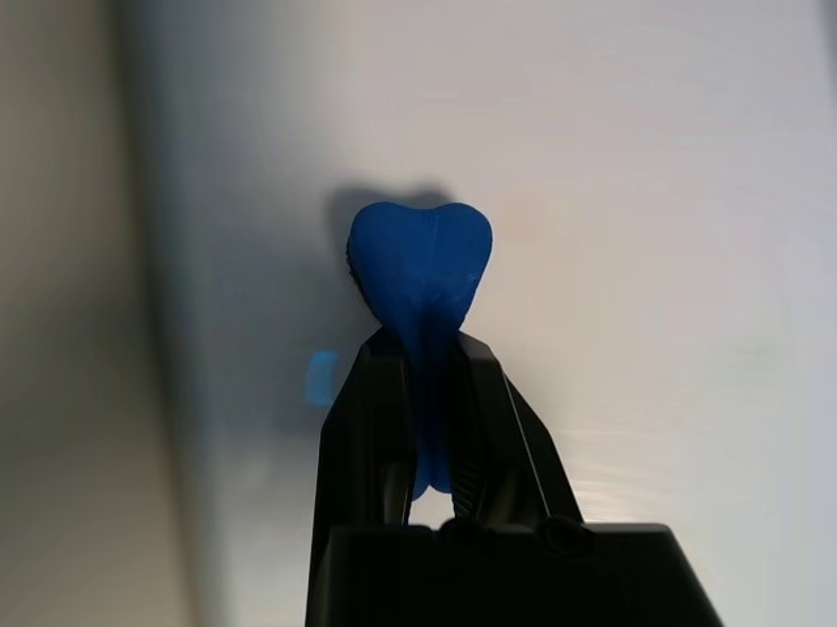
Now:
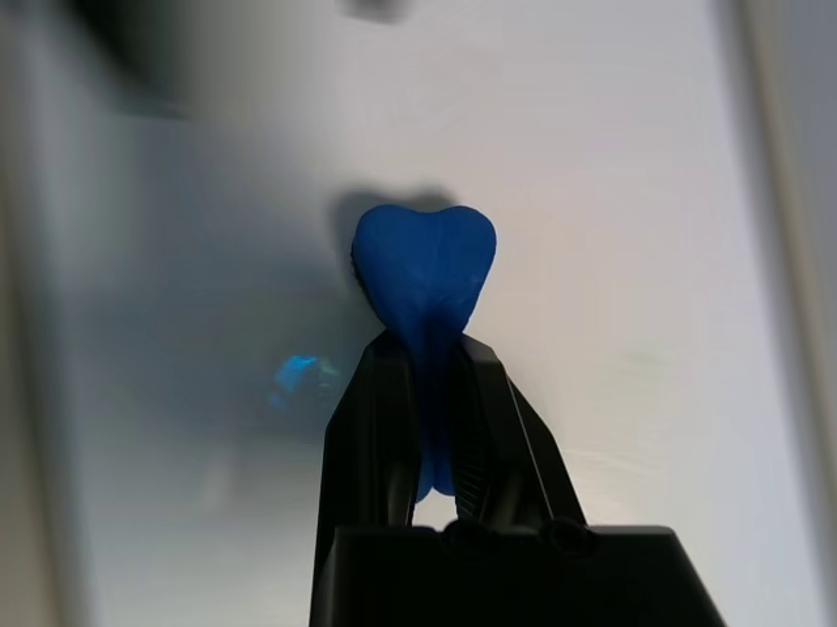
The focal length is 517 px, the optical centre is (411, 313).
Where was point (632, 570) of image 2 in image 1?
on the gripper
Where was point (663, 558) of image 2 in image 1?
on the gripper
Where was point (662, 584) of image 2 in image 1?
on the gripper
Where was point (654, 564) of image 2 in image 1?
on the gripper
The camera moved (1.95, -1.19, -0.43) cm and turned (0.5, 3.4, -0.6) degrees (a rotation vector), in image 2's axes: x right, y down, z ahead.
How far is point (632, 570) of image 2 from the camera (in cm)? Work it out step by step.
Same point in image 1: it moves with the camera, so can't triangulate
Depth: about 6.4 cm
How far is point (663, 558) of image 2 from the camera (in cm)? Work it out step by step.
Same point in image 1: it moves with the camera, so can't triangulate
Depth: about 6.7 cm
